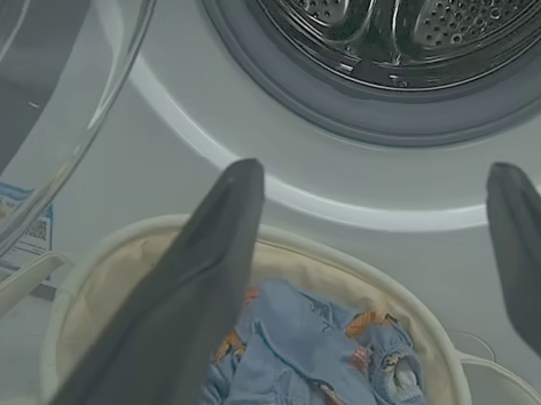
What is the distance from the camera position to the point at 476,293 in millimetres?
531

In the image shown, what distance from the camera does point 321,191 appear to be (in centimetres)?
51.6

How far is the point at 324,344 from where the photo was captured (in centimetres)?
44.2

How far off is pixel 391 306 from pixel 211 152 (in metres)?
0.205

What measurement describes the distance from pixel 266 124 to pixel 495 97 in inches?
7.57

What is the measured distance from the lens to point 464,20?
68.6cm

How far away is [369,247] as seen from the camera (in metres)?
0.521

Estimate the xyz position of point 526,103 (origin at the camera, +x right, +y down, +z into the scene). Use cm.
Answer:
(20.0, -7.6, 41.5)

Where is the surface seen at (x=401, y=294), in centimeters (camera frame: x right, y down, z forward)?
(11.3, 8.1, 50.0)

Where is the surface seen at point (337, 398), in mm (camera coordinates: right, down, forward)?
(47, 135, 415)

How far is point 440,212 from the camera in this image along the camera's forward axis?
0.498 metres

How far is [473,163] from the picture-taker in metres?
0.465

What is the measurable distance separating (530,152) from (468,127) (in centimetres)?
5.9

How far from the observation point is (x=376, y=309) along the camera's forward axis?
510 mm

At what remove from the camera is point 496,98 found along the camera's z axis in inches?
16.77

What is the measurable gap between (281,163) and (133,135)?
0.123 m
